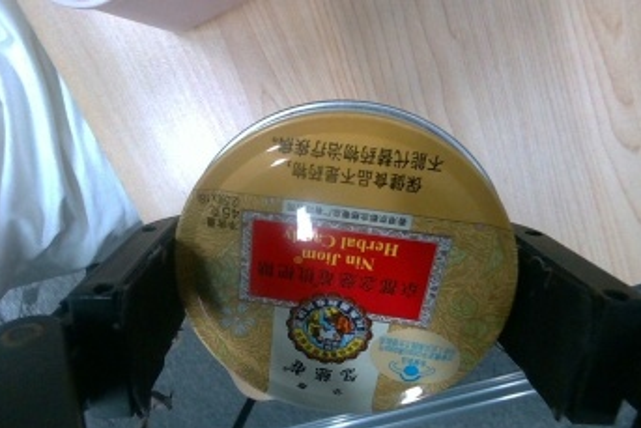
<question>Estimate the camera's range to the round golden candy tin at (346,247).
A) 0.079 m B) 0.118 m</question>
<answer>A</answer>
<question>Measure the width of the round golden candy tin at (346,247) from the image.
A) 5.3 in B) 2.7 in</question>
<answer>B</answer>
